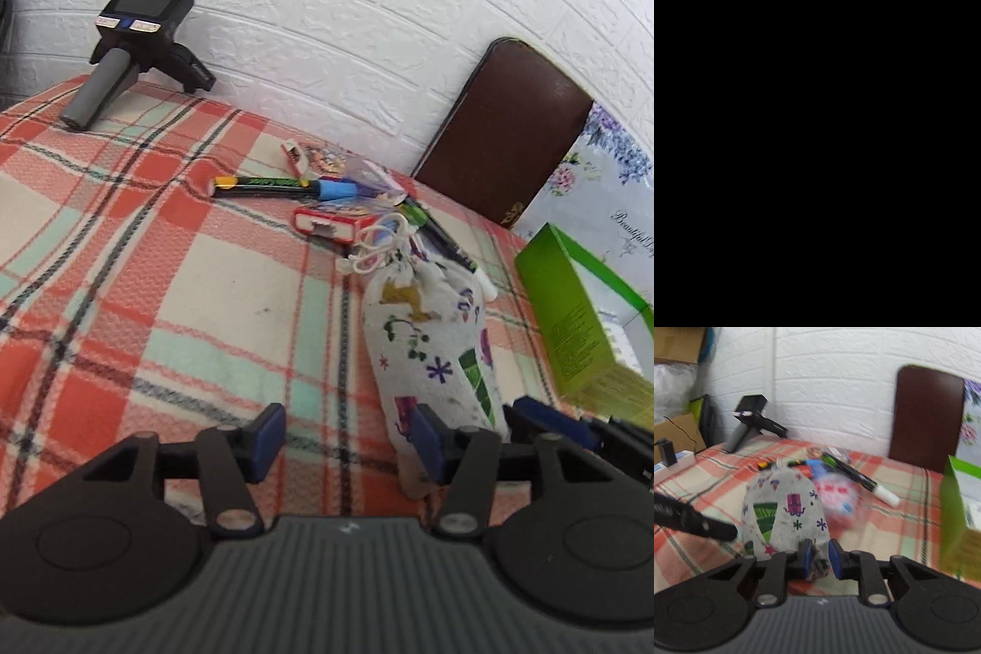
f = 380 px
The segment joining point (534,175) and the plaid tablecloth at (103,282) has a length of 0.525 meters.
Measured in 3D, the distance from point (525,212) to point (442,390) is 0.460 meters.
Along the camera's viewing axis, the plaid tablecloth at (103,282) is 0.179 meters out.
